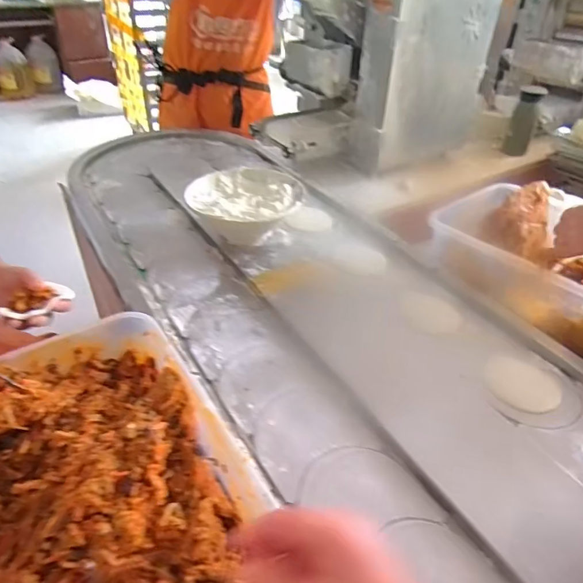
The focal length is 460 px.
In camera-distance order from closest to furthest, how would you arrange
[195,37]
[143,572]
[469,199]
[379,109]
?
[143,572], [469,199], [379,109], [195,37]

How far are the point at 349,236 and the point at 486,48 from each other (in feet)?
1.98

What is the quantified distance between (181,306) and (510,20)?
60.34 inches

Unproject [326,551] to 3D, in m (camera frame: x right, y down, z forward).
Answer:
(0.020, 0.148, 0.260)

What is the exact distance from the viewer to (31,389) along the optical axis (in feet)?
1.65

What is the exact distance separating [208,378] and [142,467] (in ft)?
0.73

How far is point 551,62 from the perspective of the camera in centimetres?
140.1

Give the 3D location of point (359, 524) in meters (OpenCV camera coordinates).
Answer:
(0.041, 0.141, 0.276)

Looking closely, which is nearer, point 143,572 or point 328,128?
point 143,572

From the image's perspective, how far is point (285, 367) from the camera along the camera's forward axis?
65.9 centimetres

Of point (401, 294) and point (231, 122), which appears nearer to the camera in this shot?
point (401, 294)

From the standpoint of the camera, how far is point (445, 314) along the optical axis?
0.74 m

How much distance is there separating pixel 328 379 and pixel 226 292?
0.807 feet

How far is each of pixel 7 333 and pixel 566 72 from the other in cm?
164.4

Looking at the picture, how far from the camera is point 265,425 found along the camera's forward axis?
56.9 centimetres

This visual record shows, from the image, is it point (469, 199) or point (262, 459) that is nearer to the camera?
point (262, 459)

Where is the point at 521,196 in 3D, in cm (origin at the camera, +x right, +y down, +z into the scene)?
(40.5, -16.6, 80.1)

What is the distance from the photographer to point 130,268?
836 millimetres

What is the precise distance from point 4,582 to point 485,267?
720mm

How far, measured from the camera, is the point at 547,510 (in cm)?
53.3

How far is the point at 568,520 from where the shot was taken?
20.44 inches

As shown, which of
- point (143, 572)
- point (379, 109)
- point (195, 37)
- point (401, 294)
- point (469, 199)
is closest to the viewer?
point (143, 572)

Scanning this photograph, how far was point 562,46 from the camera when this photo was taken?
1.35m
